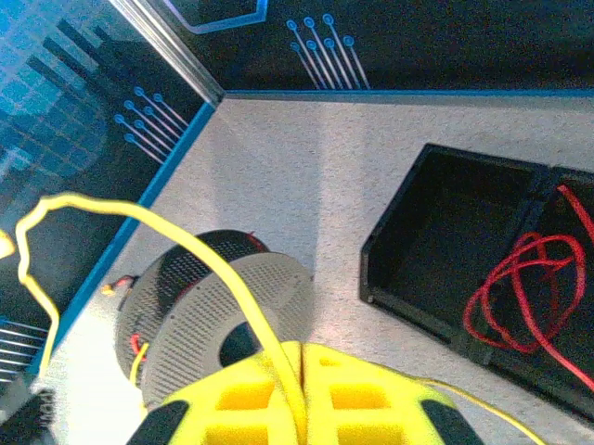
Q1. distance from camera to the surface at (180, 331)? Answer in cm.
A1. about 29.8 cm

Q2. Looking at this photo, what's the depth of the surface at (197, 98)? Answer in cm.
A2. about 86.8 cm

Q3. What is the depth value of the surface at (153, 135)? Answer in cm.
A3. about 80.9 cm

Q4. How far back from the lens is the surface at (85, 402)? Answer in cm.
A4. about 58.1 cm

